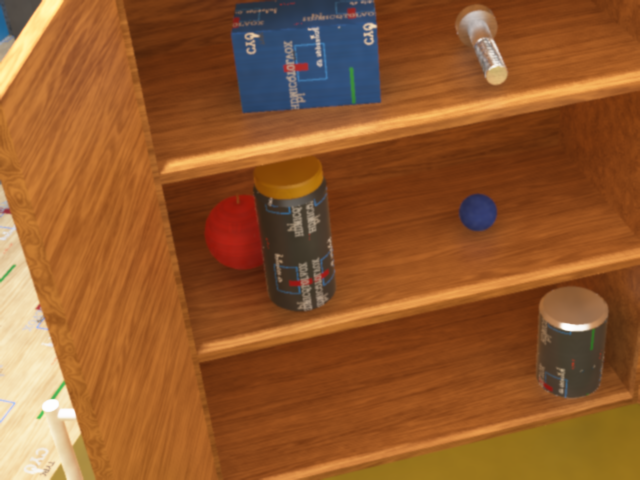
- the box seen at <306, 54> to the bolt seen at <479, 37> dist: 171 mm
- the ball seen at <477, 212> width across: 38 mm
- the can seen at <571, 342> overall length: 125 mm
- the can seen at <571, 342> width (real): 72 mm
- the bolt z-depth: 955 mm
